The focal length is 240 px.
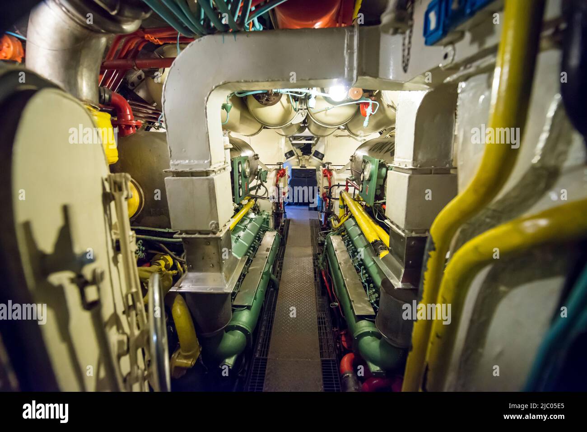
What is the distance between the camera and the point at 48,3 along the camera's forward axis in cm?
179

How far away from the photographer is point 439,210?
7.70 feet

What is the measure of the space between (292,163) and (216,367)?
27.2 feet

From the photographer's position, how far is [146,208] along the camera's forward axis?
381cm

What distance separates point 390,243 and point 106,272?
104 inches

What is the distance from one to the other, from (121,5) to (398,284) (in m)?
3.39

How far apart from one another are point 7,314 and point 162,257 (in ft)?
11.0

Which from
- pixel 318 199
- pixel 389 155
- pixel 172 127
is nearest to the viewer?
pixel 172 127

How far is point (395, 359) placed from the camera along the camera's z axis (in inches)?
108

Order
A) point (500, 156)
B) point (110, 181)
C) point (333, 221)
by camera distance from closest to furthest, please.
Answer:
point (500, 156) < point (110, 181) < point (333, 221)

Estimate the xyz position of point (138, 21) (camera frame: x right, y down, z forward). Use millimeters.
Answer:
(-1330, -1665, 2064)

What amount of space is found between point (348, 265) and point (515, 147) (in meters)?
4.01

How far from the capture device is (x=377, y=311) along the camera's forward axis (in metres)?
3.09

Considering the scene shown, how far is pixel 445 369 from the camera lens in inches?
40.4

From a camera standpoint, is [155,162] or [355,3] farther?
[155,162]

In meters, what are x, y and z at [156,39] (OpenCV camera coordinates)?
(-1.84, -2.37, 3.24)

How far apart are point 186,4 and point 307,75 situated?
97 centimetres

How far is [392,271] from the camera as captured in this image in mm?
2629

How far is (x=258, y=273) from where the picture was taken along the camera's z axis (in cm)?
440

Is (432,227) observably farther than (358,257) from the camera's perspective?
No

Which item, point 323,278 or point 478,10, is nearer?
point 478,10

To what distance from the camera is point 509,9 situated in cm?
68

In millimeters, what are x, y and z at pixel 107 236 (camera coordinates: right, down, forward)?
(-871, 97, 1126)
